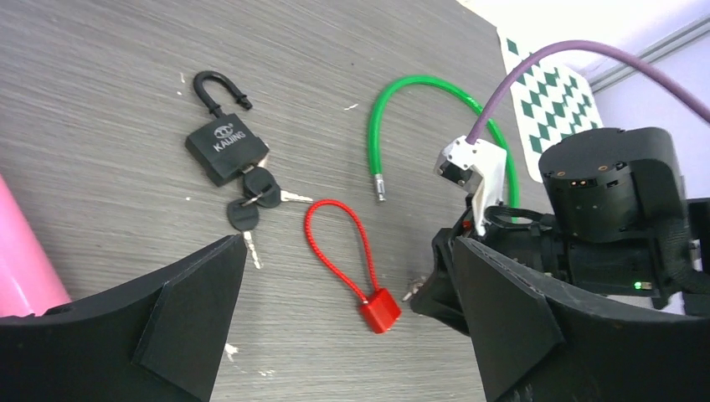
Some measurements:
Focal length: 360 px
Rotate this image 180 degrees: would the pink pen at (33,292) then appear lower than the black padlock at (223,144)?
Answer:
No
Going to the black padlock at (223,144) and then back again, does the gripper move rightward first, in the camera's view?
Answer:
No
If a laser pointer held at the black padlock at (223,144) put its dot on the pink pen at (33,292), in which direction across the image was it shining, left or right?
Answer:
Left
To make the small silver key at (289,197) as far from the camera as the pink pen at (33,292), which way would the small silver key at (289,197) need to move, away from the camera or toward the camera?
Answer:
Toward the camera
If you reflected this image in a mirror held along its bottom edge, would the reflection show the pink pen at (33,292) to the right or left of the small silver key at (289,197)?
Answer:
Left
